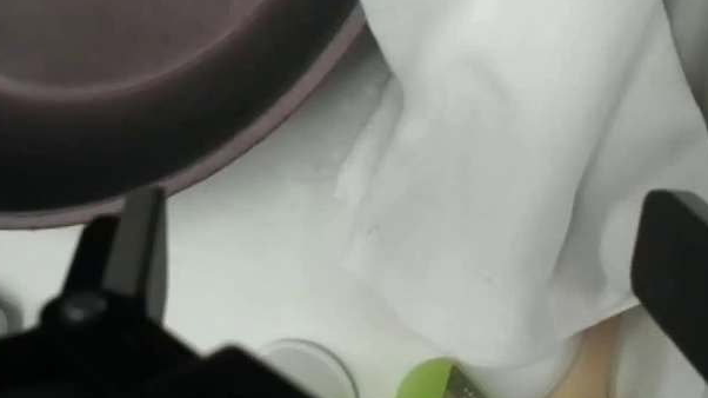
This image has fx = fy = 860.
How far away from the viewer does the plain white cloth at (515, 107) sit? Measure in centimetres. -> 25 cm
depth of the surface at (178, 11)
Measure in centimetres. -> 32 cm
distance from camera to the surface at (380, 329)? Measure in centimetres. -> 33 cm
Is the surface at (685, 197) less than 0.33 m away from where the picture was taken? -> yep
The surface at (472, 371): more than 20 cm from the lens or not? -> yep
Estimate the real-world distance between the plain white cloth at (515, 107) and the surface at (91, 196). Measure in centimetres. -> 14 cm
